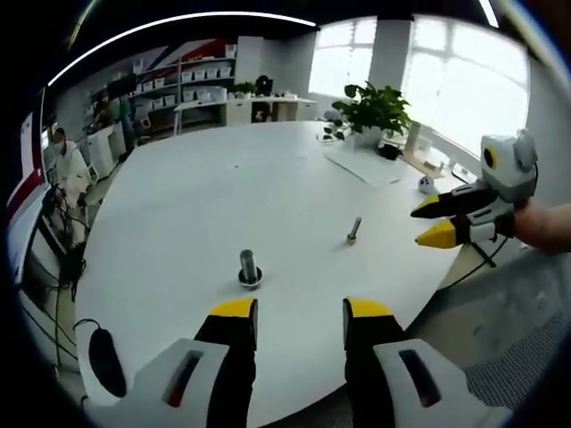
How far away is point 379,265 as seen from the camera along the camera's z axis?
32.3 centimetres

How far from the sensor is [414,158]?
95.0cm

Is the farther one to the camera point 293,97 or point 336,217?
point 293,97

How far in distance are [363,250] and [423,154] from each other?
1.190 m

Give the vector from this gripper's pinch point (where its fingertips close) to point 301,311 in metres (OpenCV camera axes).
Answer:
(0.009, 0.085, 0.122)

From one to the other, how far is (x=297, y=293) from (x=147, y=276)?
26.2 cm

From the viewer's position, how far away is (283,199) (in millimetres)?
453

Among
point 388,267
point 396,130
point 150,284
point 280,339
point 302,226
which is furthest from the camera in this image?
point 396,130

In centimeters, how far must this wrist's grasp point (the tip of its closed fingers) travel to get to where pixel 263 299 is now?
15.5

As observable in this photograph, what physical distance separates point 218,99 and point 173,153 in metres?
2.842

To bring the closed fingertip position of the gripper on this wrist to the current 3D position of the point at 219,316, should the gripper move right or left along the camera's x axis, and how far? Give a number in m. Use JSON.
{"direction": "left", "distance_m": 0.037}

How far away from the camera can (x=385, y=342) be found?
60 mm

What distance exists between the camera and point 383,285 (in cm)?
28.7

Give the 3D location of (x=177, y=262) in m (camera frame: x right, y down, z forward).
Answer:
(-0.210, 0.081, 0.278)

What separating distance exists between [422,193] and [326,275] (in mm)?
547

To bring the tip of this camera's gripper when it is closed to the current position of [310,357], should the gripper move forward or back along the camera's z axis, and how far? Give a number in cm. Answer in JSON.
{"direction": "forward", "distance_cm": 6.9}

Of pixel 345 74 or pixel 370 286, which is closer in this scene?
pixel 370 286

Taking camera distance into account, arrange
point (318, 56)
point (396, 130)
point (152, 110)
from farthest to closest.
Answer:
1. point (152, 110)
2. point (318, 56)
3. point (396, 130)

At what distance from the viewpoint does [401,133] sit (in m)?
0.844

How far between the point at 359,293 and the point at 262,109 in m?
4.440

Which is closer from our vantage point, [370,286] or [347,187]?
[370,286]

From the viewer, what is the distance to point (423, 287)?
284 millimetres

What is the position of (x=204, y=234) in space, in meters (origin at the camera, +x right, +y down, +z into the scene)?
(-0.180, 0.035, 0.339)

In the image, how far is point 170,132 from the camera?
3759 mm

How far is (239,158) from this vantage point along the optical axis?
2.049 ft

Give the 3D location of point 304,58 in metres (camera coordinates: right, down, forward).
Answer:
(0.213, -4.179, 3.705)

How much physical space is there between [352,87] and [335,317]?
39.52 inches
